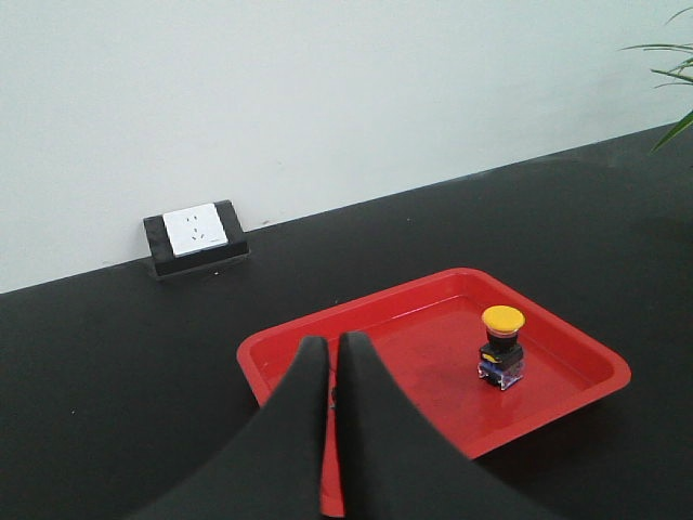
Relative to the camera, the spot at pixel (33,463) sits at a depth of 51.1 cm.
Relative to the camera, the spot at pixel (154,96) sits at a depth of 82.7 cm.
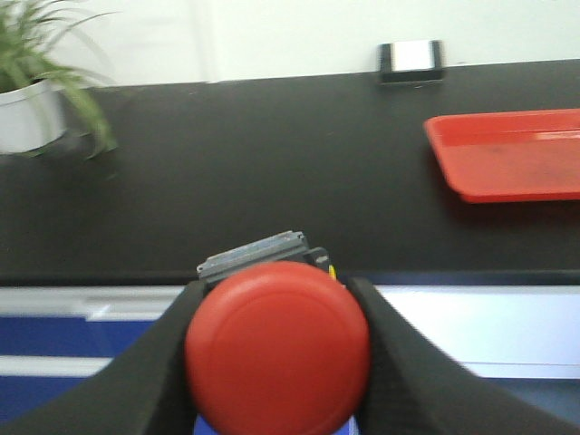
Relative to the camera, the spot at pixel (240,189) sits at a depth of 74.3 cm.
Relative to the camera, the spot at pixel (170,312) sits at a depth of 9.7 cm.
